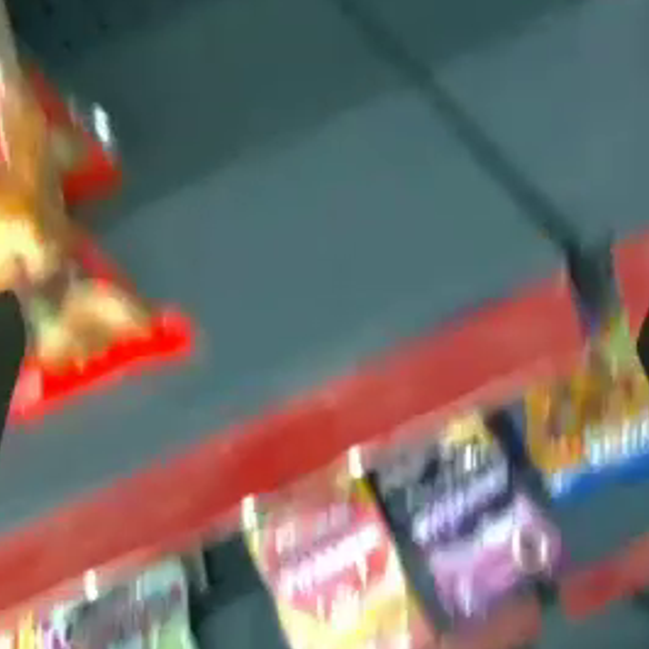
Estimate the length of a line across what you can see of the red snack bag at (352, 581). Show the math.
Physical span: about 10.9 cm
Endpoints: (278, 612), (398, 562)
Span in the image = sqrt((398 - 278)^2 + (612 - 562)^2) = 130 px
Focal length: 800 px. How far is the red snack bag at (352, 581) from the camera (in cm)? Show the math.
Depth = focal length * physical span / span in the image = 800 * 10.9 / 130 = 67.1 cm
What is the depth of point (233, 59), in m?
0.450
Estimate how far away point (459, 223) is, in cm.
34.3
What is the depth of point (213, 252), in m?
0.368
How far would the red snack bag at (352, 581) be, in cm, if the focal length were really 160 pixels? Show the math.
Depth = focal length * physical span / span in the image = 160 * 10.9 / 130 = 13.4 cm
